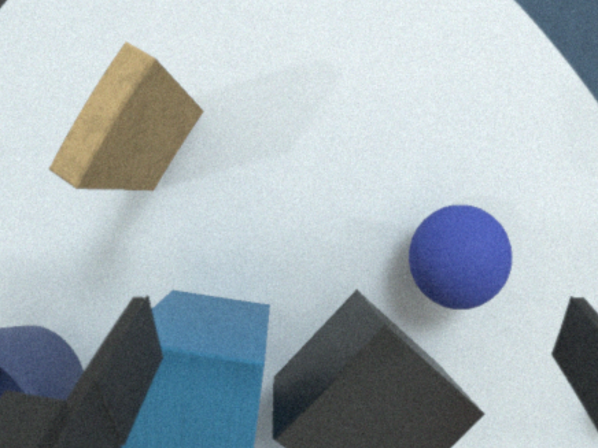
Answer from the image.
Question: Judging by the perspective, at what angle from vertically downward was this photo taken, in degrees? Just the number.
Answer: 4

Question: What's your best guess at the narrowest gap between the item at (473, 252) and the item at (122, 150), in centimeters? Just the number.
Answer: 9.3

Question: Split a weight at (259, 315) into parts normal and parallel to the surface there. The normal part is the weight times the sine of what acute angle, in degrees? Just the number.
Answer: 0

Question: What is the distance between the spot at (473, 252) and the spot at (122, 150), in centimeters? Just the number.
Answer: 11.3

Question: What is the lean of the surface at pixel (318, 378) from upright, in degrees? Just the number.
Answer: 0

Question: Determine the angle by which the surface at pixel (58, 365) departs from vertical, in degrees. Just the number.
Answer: 11

